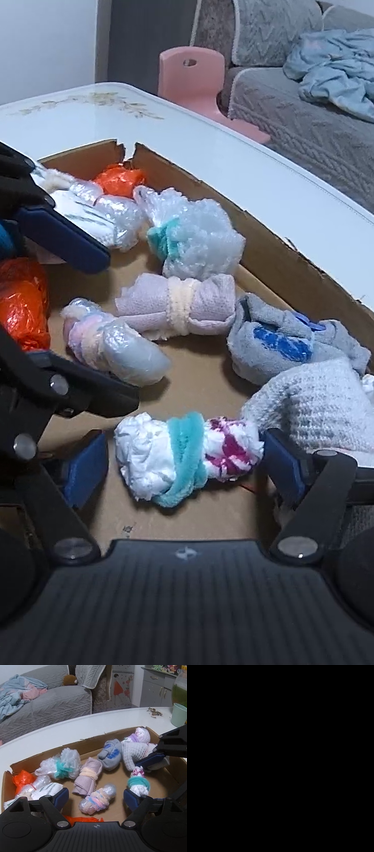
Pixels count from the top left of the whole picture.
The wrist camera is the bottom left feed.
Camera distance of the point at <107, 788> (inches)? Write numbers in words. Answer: Six inches
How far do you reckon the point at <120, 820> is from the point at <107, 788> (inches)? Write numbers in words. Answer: Two inches
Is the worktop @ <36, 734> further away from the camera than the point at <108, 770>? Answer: Yes
